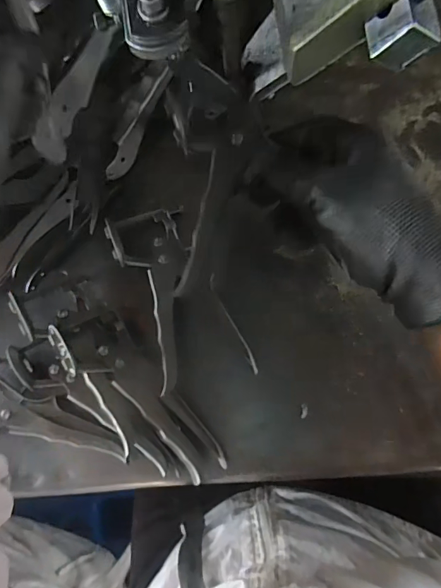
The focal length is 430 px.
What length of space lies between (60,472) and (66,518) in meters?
0.76

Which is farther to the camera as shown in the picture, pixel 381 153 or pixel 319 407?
pixel 319 407

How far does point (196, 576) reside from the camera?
0.30 meters

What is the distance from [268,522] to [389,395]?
0.468ft

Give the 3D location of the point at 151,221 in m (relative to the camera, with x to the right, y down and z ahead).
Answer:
(-0.060, -0.062, 0.374)

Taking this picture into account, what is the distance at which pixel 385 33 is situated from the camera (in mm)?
184

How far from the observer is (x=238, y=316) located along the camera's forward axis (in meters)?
0.37

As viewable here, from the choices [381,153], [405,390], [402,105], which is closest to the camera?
[381,153]

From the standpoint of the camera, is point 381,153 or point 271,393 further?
point 271,393

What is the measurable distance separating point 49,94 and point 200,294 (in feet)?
0.61

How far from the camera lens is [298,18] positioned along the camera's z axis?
0.673 ft

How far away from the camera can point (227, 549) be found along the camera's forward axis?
32.0 centimetres

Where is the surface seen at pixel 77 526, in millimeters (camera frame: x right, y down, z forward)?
(-347, 566, 978)

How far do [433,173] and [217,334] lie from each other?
0.23 meters

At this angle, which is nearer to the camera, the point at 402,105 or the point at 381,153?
the point at 381,153

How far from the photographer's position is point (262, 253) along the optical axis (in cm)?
36.6

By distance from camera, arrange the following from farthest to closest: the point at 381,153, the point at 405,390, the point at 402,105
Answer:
the point at 402,105, the point at 405,390, the point at 381,153

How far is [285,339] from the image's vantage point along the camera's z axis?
0.37 metres

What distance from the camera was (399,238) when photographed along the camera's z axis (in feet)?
0.76

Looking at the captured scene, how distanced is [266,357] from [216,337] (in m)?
0.05

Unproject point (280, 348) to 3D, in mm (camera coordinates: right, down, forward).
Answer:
(51, 48, 366)

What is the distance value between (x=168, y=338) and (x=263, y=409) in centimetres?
10.3

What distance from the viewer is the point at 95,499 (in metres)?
1.01
